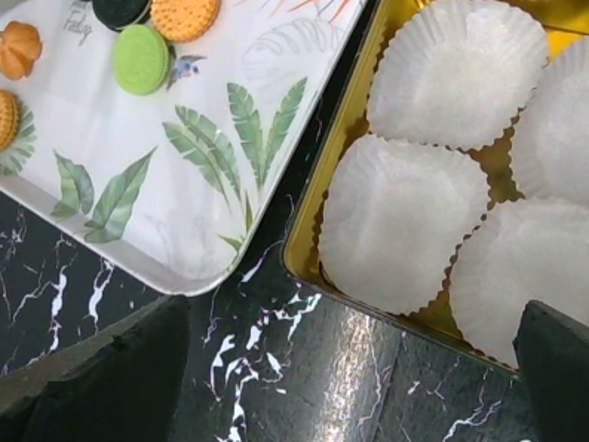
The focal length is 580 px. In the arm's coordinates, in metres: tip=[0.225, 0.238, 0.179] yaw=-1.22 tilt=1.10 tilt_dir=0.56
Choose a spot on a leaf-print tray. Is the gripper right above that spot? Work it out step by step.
Leaf-print tray: at (160, 180)
Spot straight below the gripper: (465, 331)
Error right in the image: about -0.192 m
Error up in the image: about 0.100 m
Image right, in the arm's axes = (cos(yaw), sin(yaw)) = (cos(-1.22), sin(-1.22)) = (0.344, -0.939)
Image up, in the arm's axes = (-sin(yaw), cos(yaw)) = (0.939, 0.344)
Move = error right * image right + error up * image up = -0.192 * (0.344, -0.939) + 0.100 * (0.939, 0.344) = (0.028, 0.215) m
Target = tip + move = (0.225, 0.238) + (0.028, 0.215) = (0.253, 0.453) m
Length of the move = sqrt(0.028^2 + 0.215^2) = 0.217 m
Lined up (within 0.02 m)? 0.217 >= 0.02, so no
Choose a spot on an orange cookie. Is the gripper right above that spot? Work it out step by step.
Orange cookie: at (184, 11)
Spot straight below the gripper: (465, 331)
Error right in the image: about -0.168 m
Error up in the image: about 0.205 m
Image right, in the arm's axes = (cos(yaw), sin(yaw)) = (cos(-1.22), sin(-1.22)) = (0.344, -0.939)
Image up, in the arm's axes = (-sin(yaw), cos(yaw)) = (0.939, 0.344)
Move = error right * image right + error up * image up = -0.168 * (0.344, -0.939) + 0.205 * (0.939, 0.344) = (0.135, 0.228) m
Target = tip + move = (0.225, 0.238) + (0.135, 0.228) = (0.360, 0.466) m
Length of the move = sqrt(0.135^2 + 0.228^2) = 0.265 m
Lined up (within 0.02 m)? 0.265 >= 0.02, so no
